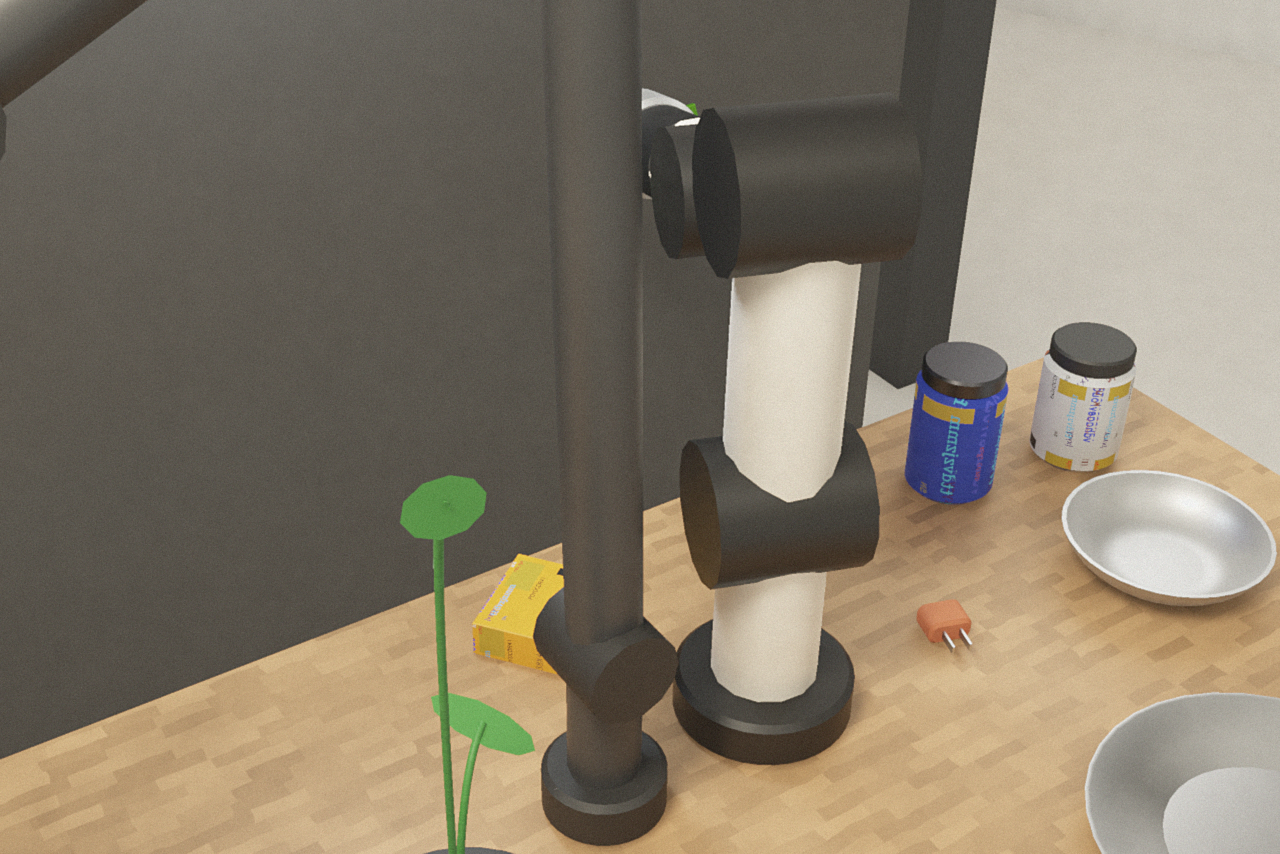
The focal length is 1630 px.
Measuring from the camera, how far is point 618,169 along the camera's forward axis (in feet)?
2.451

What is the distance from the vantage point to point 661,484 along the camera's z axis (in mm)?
1662

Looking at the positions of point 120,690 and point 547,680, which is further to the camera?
point 120,690

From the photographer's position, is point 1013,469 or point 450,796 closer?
point 450,796

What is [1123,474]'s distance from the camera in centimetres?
125.4

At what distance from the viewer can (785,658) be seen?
101.9 cm

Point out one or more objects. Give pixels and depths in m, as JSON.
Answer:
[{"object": "bowl", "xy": [1168, 537], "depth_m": 1.237}]

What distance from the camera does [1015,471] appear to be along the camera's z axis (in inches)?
51.69

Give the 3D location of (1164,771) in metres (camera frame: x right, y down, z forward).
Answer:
(0.331, 0.217, 1.030)

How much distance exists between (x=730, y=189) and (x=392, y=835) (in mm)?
445

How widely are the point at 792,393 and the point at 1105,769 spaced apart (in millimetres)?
328

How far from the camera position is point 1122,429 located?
4.271ft

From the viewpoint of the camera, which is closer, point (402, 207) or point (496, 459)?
point (402, 207)

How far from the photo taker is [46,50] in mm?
588

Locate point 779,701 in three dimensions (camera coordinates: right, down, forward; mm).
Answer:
(89, 175, 1039)

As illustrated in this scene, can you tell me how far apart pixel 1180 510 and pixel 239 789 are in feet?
2.367

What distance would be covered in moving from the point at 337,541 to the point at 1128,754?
727mm

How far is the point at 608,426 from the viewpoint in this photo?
0.826m
